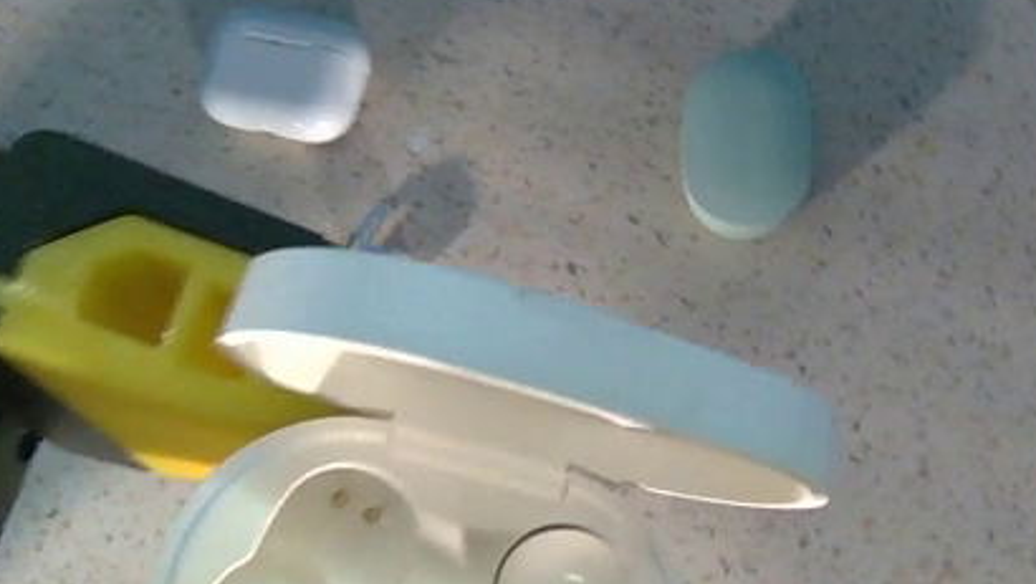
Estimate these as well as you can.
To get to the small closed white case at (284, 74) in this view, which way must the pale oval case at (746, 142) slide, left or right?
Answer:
left
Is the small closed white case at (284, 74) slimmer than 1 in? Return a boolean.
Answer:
false
